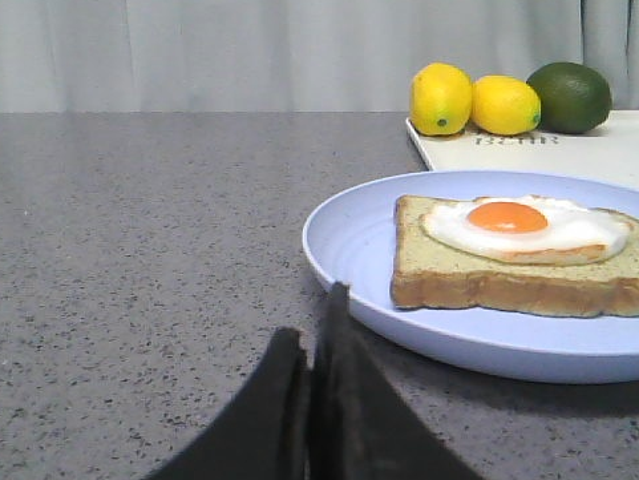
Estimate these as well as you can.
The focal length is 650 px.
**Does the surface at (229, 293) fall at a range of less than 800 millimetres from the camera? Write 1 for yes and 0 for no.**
1

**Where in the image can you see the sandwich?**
(534, 255)

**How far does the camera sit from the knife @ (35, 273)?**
No knife in this image

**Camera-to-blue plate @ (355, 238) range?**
385 millimetres

